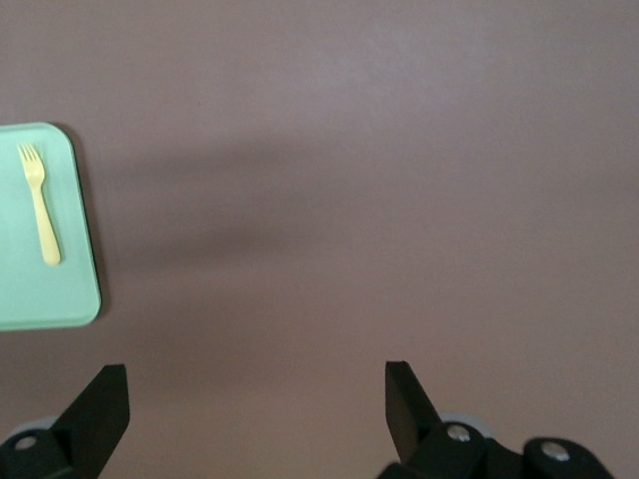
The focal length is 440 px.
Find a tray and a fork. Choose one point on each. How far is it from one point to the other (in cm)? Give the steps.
Tray: pixel (23, 287), depth ~ 57.8 cm
Fork: pixel (40, 204), depth ~ 54.9 cm
Difference across the image ~ 11.6 cm
Depth difference = 57.8 - 54.9 = 2.9 cm
Distance = sqrt(difference across the image**2 + depth difference**2) = sqrt(11.6**2 + 2.9**2) = 12.0 cm
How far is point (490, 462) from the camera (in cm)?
9.8
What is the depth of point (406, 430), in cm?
12.3
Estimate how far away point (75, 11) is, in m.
0.505
